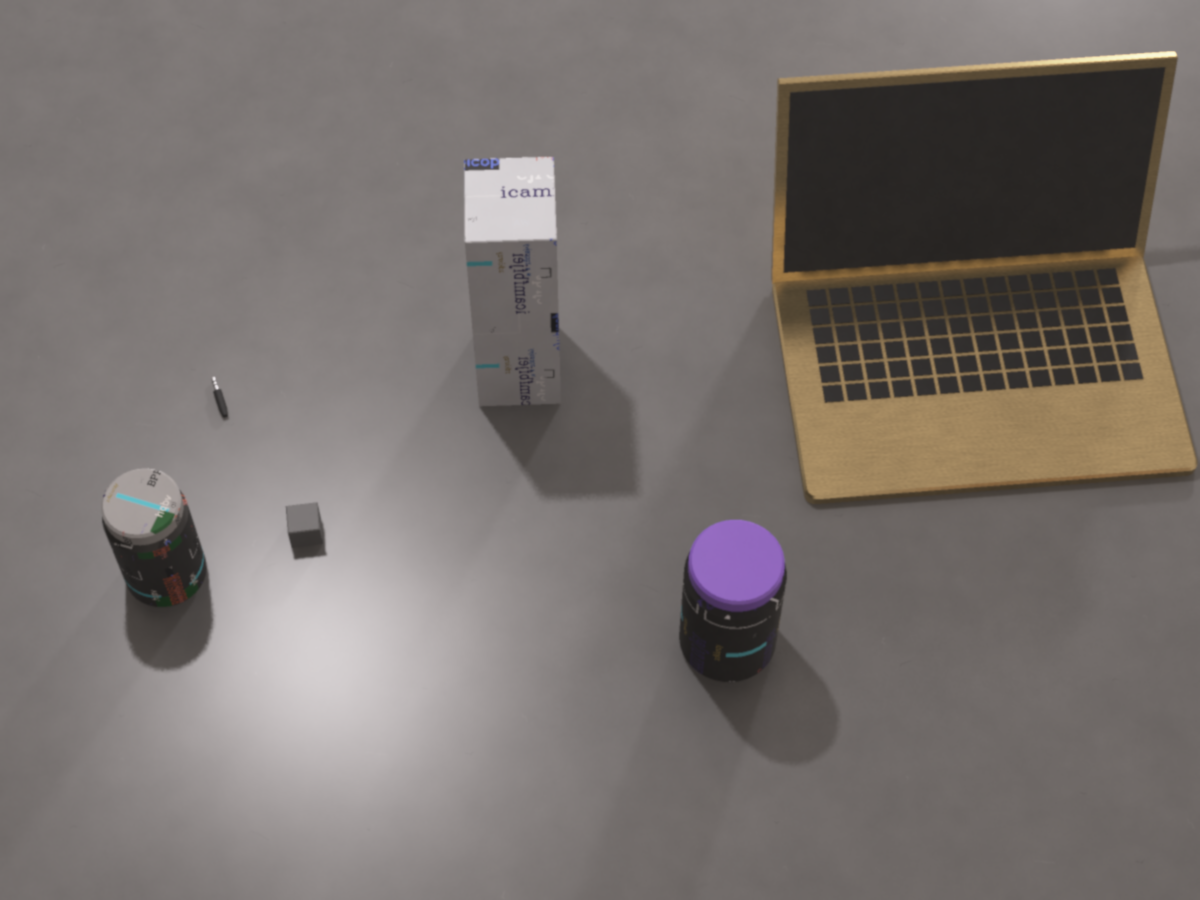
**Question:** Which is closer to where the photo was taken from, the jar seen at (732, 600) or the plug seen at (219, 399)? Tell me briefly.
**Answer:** the jar

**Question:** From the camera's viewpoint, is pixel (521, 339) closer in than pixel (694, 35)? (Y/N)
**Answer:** Y.

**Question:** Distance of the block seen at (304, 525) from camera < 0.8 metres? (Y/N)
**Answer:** N.

